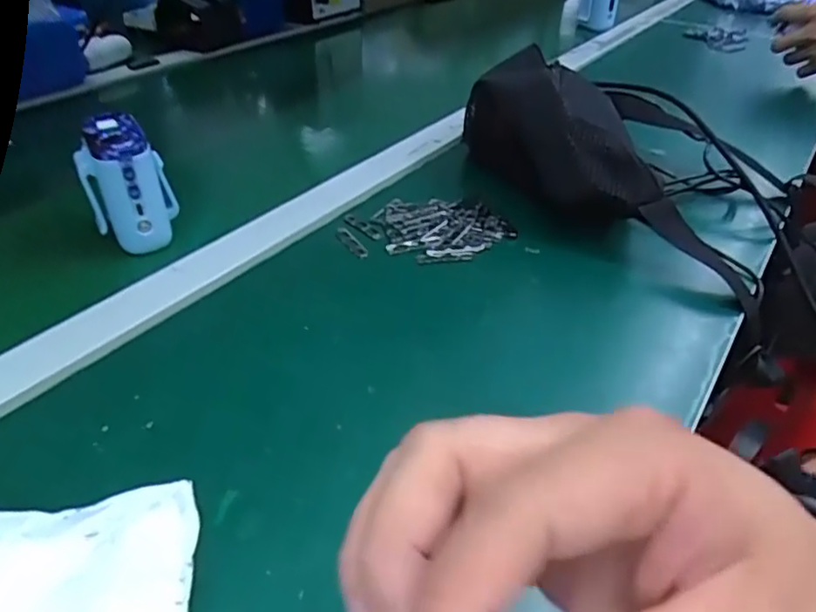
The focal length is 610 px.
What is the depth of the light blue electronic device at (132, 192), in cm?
44.1
